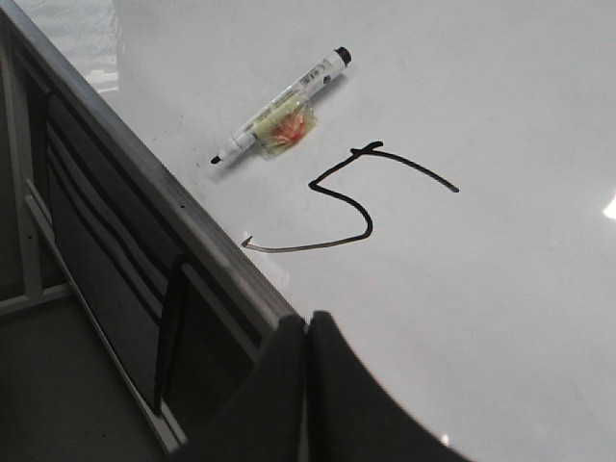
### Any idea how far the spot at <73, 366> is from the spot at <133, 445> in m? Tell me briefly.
Just about 0.259 m.

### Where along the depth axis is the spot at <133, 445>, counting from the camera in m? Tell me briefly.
About 0.989 m from the camera.

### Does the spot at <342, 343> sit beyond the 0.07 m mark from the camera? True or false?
True.

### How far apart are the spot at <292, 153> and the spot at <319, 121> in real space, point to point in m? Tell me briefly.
Just about 0.032 m.

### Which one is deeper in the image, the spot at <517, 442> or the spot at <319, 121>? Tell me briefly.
That would be the spot at <319, 121>.

